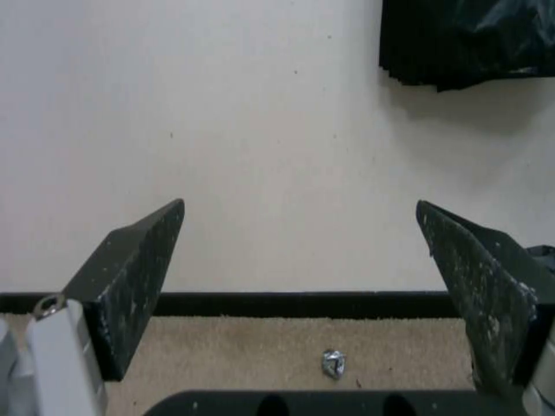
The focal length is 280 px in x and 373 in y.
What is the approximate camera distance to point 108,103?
0.57 metres

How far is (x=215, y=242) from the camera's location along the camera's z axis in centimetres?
65.8

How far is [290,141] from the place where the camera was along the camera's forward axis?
56.1 cm

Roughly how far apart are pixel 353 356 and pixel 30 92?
0.79 m

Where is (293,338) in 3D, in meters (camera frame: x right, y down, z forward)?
(0.035, 0.219, 0.647)

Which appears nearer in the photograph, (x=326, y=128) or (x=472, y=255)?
(x=472, y=255)

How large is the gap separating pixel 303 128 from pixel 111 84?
0.39m

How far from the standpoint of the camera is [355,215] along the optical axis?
0.60 m

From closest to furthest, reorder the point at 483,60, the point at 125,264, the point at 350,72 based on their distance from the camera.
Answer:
1. the point at 125,264
2. the point at 483,60
3. the point at 350,72

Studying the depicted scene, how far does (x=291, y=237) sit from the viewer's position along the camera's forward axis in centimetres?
63.3

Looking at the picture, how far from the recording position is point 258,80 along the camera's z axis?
529 mm

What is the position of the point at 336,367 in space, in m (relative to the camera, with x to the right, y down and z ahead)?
(0.119, 0.238, 0.575)

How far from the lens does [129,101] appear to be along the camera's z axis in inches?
22.38

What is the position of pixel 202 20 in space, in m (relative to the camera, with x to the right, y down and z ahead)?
(-0.134, -0.255, 0.505)

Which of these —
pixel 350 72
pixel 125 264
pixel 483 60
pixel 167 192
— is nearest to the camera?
pixel 125 264

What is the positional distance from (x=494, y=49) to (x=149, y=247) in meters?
0.50

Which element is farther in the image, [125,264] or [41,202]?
[41,202]

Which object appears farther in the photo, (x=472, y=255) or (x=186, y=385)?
(x=186, y=385)

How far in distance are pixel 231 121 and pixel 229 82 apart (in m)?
0.06

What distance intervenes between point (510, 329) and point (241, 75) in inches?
20.40

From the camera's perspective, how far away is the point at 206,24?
50.7 cm

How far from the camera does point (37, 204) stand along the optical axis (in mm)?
678

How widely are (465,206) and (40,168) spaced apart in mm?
925
